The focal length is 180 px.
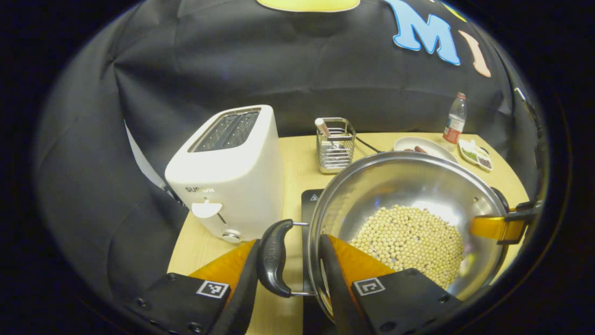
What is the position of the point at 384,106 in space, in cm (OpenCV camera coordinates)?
(29.2, -22.6, 48.2)

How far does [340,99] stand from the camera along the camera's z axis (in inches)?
18.44

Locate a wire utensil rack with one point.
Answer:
(335, 144)

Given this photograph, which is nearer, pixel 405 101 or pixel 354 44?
pixel 354 44

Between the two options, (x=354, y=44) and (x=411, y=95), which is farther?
(x=411, y=95)

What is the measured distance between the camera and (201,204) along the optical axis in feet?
0.572

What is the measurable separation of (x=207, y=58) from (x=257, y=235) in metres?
0.508

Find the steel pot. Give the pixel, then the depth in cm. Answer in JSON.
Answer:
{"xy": [374, 183], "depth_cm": 22.7}

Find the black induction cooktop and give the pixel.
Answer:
(313, 199)

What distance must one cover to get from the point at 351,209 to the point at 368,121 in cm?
42.5

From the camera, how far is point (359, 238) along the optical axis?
0.194 meters

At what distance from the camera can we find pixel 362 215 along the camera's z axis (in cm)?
21.8

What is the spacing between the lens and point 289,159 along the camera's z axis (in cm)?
45.7

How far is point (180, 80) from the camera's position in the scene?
0.359 metres

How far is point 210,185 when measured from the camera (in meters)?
0.163

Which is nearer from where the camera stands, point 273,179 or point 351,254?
point 351,254

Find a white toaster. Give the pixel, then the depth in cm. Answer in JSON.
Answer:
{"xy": [226, 173], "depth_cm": 16.3}

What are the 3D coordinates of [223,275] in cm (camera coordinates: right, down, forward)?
(-4.4, 7.6, 7.8)

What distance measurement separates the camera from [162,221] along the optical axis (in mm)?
499

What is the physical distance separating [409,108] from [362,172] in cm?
47.5

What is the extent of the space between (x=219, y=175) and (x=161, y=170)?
677 millimetres
